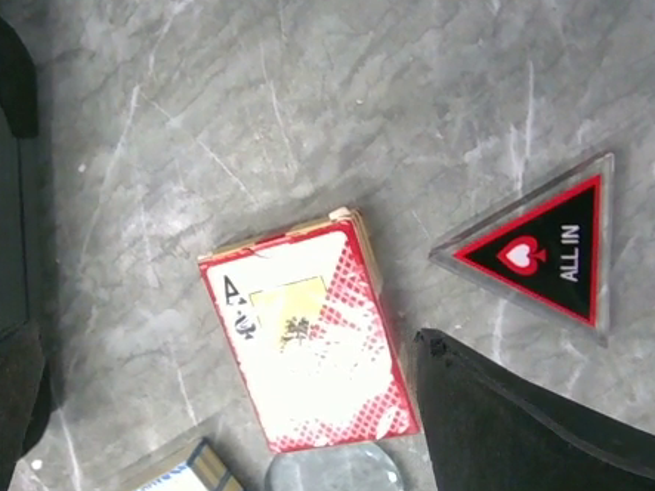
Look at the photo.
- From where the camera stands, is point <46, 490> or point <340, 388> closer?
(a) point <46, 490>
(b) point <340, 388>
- b
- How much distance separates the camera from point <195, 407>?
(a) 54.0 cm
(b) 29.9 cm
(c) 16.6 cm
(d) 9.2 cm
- b
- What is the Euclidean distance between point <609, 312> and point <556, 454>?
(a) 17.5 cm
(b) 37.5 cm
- a
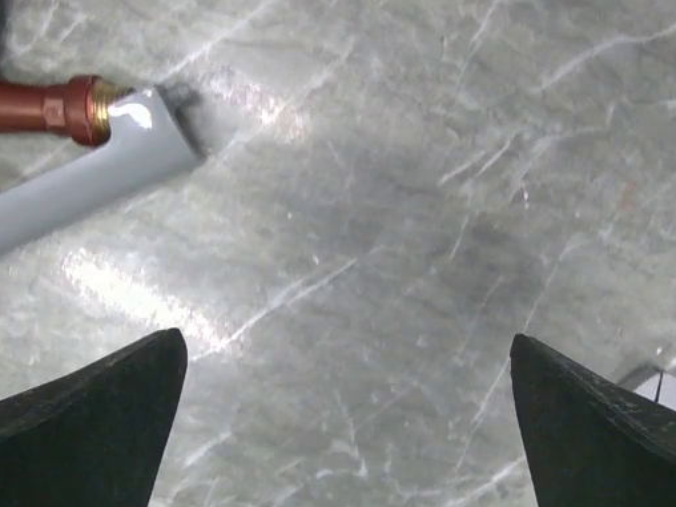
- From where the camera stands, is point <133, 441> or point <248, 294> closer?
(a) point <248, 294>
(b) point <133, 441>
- b
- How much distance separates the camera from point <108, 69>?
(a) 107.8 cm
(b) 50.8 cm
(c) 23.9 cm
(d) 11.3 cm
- c
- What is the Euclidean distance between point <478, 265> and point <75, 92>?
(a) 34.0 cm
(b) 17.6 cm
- b
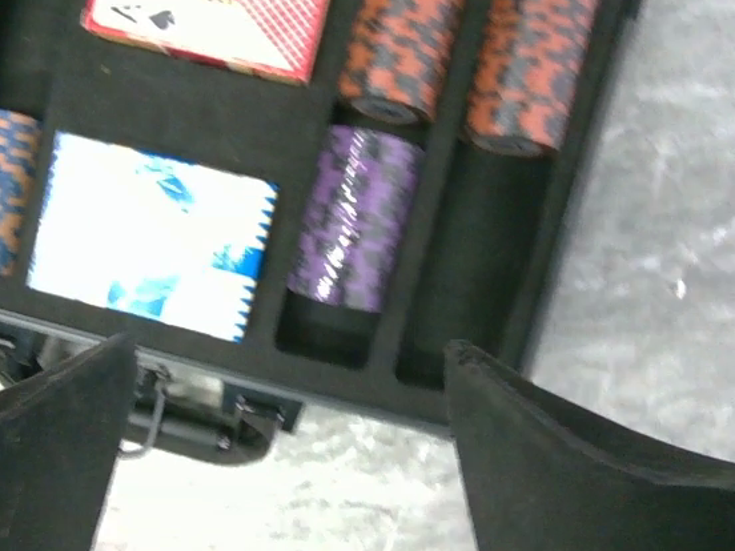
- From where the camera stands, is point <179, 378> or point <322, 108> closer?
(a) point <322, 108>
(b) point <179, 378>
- a
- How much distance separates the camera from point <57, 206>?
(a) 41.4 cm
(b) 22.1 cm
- b
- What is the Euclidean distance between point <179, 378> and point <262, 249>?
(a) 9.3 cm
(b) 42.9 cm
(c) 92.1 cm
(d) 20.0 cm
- a
